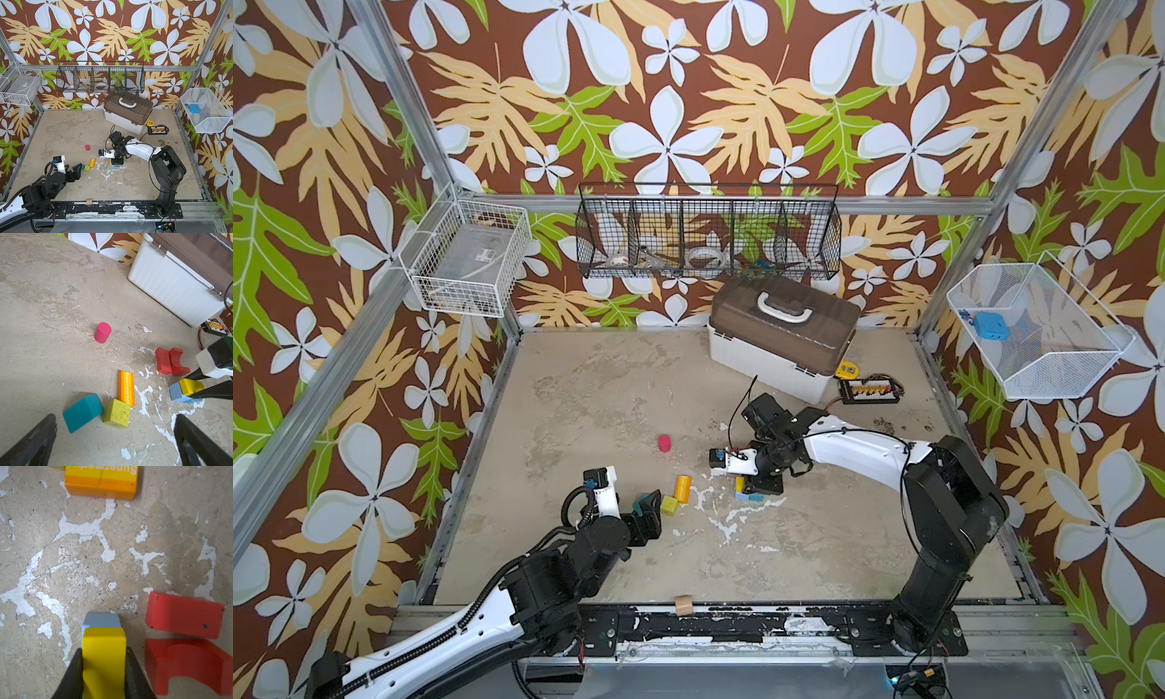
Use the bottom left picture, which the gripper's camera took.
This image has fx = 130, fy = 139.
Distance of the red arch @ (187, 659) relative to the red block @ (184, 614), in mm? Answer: 41
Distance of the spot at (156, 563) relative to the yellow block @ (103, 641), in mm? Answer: 82
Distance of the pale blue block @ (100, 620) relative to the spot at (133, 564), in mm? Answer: 57
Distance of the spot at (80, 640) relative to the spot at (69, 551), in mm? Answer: 82
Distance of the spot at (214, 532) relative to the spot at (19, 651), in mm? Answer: 217
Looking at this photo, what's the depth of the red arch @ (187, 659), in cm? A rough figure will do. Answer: 13
